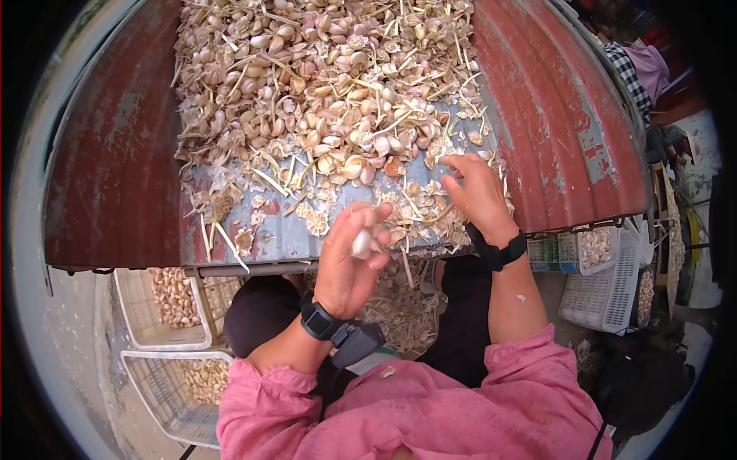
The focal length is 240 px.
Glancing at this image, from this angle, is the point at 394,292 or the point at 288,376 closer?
the point at 288,376

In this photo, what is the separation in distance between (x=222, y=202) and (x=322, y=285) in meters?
0.209

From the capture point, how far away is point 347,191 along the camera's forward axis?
13.50 inches

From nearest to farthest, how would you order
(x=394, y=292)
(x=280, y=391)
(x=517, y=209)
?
(x=280, y=391), (x=517, y=209), (x=394, y=292)

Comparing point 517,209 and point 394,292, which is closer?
point 517,209

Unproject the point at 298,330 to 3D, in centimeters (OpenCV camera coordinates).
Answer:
(-8.0, 11.5, 24.3)

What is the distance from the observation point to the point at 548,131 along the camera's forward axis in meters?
0.250

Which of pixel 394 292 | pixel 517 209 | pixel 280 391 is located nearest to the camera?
pixel 280 391

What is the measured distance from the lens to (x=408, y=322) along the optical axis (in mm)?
725

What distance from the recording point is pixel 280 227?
1.068 feet

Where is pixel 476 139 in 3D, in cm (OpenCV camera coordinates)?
(19.6, -16.4, 37.5)

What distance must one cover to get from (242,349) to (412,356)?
627 millimetres

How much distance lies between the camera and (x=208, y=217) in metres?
0.315

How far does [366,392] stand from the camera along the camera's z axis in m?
0.323

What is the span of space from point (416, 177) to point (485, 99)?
0.788ft

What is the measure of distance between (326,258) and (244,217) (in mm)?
176

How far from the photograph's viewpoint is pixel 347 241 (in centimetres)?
23.2

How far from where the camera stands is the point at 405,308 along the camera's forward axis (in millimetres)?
720

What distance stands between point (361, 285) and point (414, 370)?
0.239 meters

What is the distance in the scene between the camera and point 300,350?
23.3 centimetres

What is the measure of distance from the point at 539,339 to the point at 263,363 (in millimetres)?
359

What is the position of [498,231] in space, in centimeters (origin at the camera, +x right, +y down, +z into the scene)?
(14.9, 0.2, 24.4)

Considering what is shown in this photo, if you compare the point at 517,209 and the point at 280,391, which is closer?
the point at 280,391
